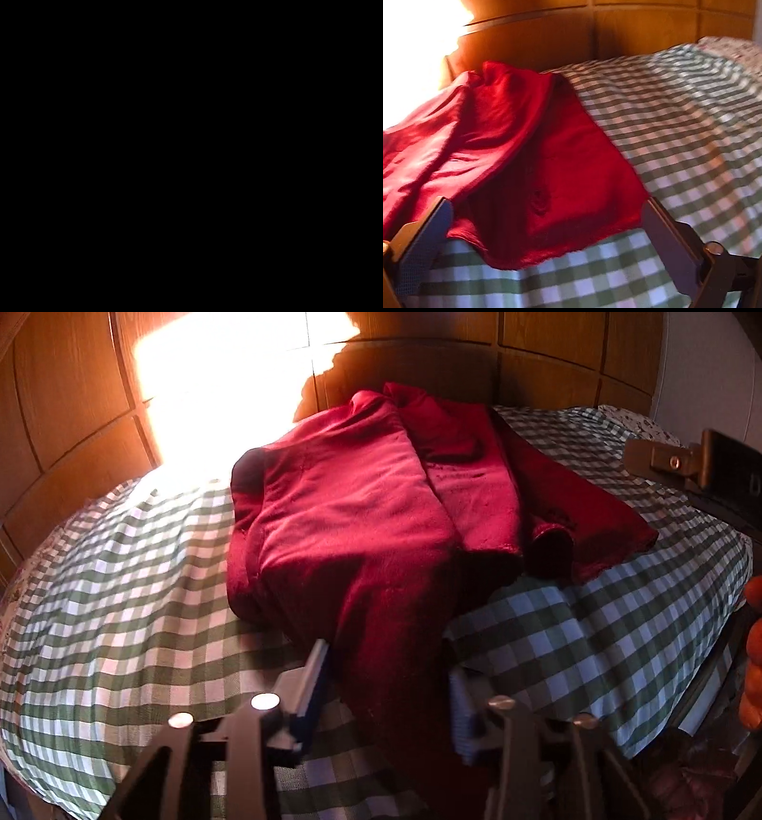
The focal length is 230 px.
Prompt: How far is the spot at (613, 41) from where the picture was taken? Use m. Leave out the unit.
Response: 0.590

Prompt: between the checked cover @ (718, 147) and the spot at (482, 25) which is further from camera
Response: spot at (482, 25)

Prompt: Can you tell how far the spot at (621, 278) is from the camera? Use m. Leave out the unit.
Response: 0.187

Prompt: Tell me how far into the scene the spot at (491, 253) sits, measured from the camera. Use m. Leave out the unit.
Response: 0.184

